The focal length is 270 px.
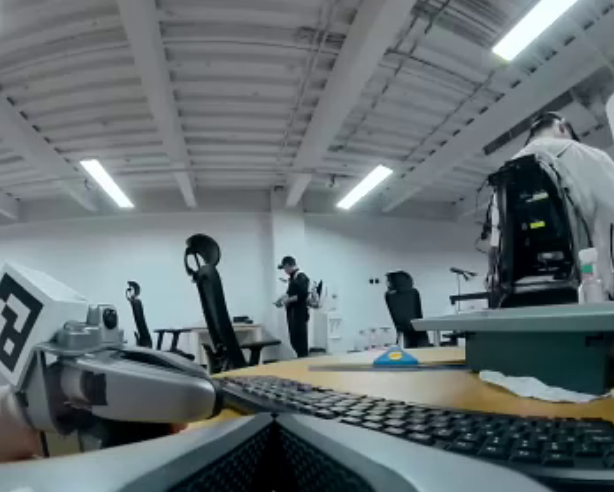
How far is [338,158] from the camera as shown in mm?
3281

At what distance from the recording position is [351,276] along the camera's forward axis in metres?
3.765

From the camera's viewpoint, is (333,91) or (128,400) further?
(333,91)

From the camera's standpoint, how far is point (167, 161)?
9.843 feet

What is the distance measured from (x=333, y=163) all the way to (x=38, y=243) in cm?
447.3

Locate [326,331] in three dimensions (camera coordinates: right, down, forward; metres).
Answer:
(0.259, 1.082, 3.282)

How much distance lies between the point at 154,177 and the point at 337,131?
245.1 centimetres

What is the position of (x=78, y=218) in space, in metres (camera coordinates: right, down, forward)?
(-3.345, -0.524, 3.213)

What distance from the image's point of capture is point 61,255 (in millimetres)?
3010

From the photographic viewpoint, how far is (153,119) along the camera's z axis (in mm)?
2341

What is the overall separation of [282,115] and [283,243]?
66.91 inches

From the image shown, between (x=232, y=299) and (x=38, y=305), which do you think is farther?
(x=232, y=299)

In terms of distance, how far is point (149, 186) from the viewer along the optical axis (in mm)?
3485

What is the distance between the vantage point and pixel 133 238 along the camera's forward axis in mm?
3333

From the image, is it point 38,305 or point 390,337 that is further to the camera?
point 390,337

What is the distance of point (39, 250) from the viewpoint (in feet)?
9.657

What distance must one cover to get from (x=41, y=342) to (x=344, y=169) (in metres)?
3.617

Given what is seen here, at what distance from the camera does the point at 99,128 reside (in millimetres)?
2248

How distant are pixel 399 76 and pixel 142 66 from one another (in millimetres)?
1995

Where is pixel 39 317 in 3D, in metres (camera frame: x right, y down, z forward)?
(-0.164, 0.038, 0.115)

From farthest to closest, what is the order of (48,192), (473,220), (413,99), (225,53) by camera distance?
(473,220), (48,192), (413,99), (225,53)

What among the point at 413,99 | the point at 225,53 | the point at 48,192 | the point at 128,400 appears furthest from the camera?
the point at 48,192

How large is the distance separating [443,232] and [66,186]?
552.7 cm
